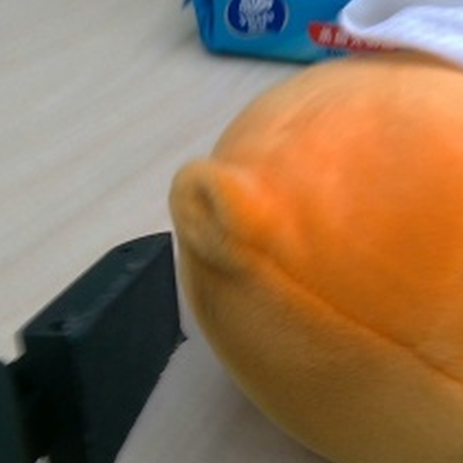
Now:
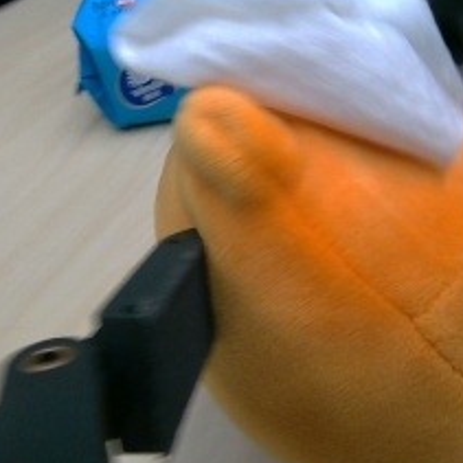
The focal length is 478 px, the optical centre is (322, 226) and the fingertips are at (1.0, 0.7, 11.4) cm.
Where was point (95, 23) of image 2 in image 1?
out of view
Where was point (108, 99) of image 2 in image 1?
[211, 20]
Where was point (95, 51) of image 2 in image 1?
out of view
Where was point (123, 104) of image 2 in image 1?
[225, 28]
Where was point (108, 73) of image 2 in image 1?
out of view
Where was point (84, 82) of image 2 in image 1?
out of view
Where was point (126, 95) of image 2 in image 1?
[231, 20]
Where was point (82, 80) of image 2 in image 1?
out of view
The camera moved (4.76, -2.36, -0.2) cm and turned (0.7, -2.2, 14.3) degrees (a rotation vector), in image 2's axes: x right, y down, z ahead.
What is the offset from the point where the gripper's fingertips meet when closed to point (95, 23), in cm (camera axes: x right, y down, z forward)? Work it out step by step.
Match in image 1: out of view, so can't triangulate
Estimated depth ≈ 26.8 cm
Right of the camera ≈ -12.9 cm
Down from the camera ≈ -11.5 cm
Offset = (right, down, depth) − fingertips = (-12.9, -11.5, 26.8) − (1.0, 0.7, 11.4) = (-13.9, -12.2, 15.4) cm
Between the fingers? no
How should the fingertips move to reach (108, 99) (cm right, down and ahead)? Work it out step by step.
Match in image 1: (211, 20)
Lens distortion: small
Corrected for the turn = (211, 20) rotated by (-0.7, 2.2, -14.3) degrees = (185, 60)
Parallax in x = 185 − 108 = 77 px
Pixels from centre = 185 − 322 = -137 px
Depth = (focal length × move right − pixels from centre × move ahead) ÷ parallax = (478 × 4.76 − (-137) × (-0.2)) ÷ 77 = (2275.28 − 27.4) ÷ 77 = 2247.88 ÷ 77 = 29.2 cm
Right of the camera = (x − centre x) × depth ÷ focal length = (108 − 322) × 29.2 ÷ 478 = -13.1 cm
Down from the camera = (y − centre y) × depth ÷ focal length = (99 − 226) × 29.2 ÷ 478 = -7.8 cm
Offset = (right, down, depth) − fingertips = (-13.1, -7.8, 29.2) − (1.0, 0.7, 11.4) = (-14.1, -8.5, 17.8) cm
Between the fingers? no
